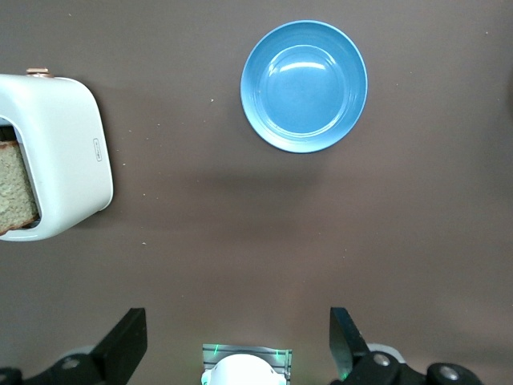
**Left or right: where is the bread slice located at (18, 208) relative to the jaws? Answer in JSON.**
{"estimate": "left"}

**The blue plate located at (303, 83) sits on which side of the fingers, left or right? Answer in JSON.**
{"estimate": "right"}

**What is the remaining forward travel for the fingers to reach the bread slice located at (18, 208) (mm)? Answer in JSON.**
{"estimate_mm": 243}

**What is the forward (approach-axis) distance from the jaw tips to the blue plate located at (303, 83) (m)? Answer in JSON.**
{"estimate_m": 0.358}

